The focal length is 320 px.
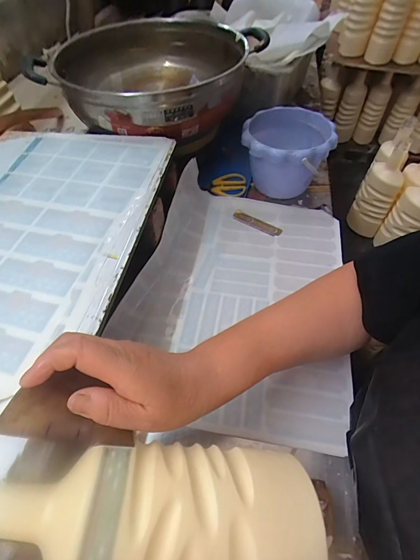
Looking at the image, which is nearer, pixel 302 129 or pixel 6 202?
pixel 6 202

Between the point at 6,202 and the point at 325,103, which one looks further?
the point at 325,103

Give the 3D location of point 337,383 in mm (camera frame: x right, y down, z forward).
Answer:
(158, 129, 401)

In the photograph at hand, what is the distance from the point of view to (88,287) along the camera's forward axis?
0.340m

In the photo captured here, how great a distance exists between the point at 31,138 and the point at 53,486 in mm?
515

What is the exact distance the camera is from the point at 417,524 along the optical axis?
0.216 meters

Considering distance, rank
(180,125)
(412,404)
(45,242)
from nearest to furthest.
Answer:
(412,404)
(45,242)
(180,125)

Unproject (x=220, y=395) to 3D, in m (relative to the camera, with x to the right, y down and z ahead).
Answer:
(0.009, 0.098, 0.273)

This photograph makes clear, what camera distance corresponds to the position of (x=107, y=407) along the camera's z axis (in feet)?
0.752

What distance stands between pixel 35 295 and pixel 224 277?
26.3cm

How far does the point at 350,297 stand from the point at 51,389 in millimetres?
281

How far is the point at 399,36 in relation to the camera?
3.423 ft

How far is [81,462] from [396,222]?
2.677 feet

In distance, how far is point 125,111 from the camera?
18.54 inches

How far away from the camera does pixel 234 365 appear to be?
0.288 meters

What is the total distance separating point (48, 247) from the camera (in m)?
0.378

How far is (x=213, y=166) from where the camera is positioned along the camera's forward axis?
71.2cm

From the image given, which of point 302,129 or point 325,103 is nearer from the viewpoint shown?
point 302,129

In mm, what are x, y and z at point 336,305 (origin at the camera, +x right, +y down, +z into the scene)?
(127, 25, 325)

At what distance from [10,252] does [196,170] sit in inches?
12.08

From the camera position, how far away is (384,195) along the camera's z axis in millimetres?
805

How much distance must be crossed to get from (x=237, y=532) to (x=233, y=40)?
68.9 cm

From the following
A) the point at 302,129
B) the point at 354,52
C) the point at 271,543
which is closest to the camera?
the point at 271,543
